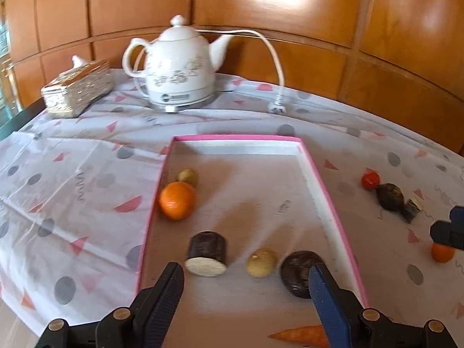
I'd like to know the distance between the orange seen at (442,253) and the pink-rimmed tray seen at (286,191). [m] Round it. 0.23 meters
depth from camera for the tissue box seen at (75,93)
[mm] 409 millimeters
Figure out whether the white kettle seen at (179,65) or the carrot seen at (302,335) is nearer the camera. the carrot
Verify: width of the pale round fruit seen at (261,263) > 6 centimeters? nope
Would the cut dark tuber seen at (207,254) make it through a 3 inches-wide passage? yep
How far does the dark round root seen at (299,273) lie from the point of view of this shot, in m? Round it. 0.20 meters
